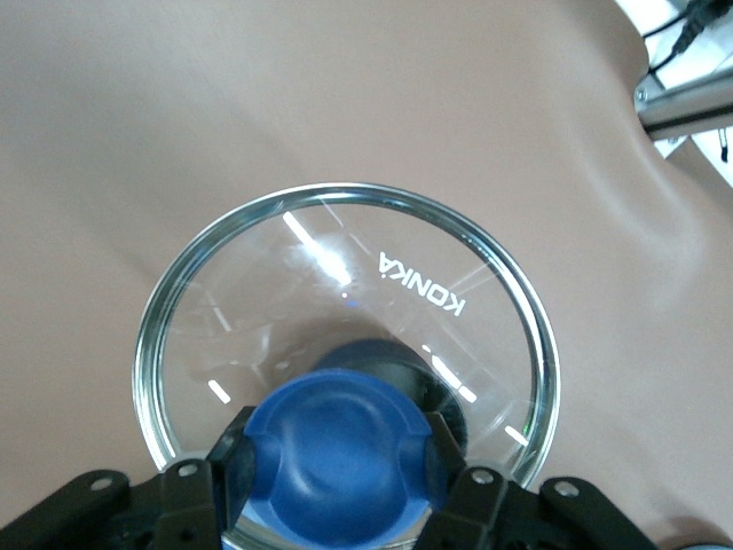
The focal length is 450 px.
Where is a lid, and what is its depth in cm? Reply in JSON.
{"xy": [314, 269], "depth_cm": 21.0}
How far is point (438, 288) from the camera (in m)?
0.196
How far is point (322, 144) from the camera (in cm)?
44.1
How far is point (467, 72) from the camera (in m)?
0.444
